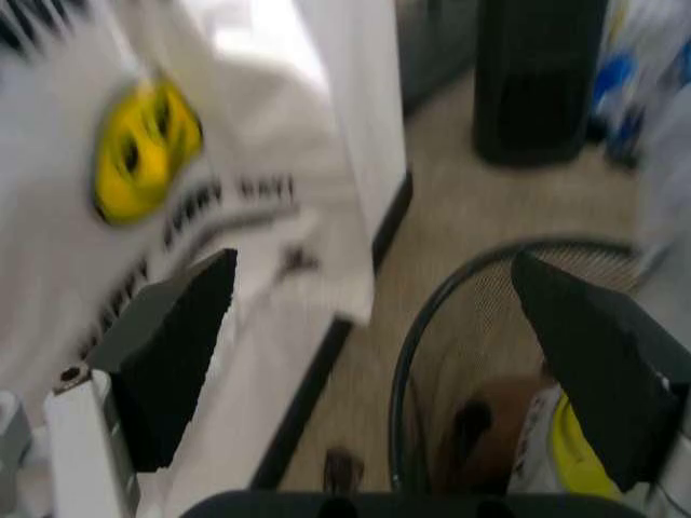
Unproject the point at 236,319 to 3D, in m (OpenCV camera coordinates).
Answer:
(-0.102, 0.043, 0.336)

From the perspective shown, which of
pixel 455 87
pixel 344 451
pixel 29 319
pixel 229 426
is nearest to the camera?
pixel 29 319

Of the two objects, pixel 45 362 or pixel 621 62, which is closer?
pixel 45 362

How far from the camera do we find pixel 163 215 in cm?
25.2

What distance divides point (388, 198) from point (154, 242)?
1.518 ft

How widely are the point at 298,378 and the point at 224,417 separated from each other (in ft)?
0.415

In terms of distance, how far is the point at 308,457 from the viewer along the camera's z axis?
0.469m

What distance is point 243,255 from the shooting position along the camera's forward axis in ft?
1.056

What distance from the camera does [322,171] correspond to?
26.5cm

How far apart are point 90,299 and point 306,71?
0.170 meters

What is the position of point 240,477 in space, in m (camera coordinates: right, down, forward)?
(-0.113, 0.178, 0.379)

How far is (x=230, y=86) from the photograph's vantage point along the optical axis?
223 millimetres

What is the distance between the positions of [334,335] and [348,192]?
11.13 inches

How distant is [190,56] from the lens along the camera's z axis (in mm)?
217

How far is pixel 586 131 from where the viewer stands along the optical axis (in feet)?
2.301

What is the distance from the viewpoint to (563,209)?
25.37 inches

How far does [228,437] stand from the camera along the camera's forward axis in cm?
35.5

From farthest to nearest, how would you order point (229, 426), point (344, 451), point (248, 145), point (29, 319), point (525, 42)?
point (525, 42)
point (344, 451)
point (229, 426)
point (248, 145)
point (29, 319)

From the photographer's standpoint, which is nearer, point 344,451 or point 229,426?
point 229,426

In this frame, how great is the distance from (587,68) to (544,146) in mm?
123

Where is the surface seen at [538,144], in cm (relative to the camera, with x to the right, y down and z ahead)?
(40.2, -18.1, 71.3)

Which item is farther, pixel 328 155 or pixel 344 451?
pixel 344 451

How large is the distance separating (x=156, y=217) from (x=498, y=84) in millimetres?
691
